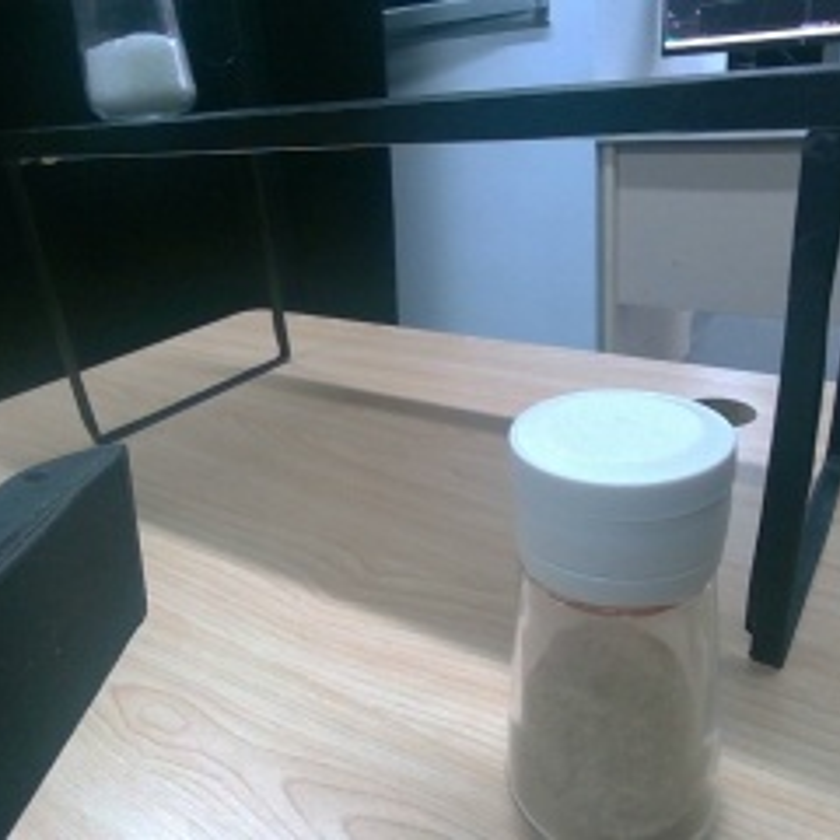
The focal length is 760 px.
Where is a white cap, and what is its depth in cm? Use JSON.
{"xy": [621, 453], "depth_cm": 23.3}
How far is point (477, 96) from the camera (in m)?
0.346
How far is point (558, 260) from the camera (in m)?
2.034
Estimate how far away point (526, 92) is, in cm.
33.5
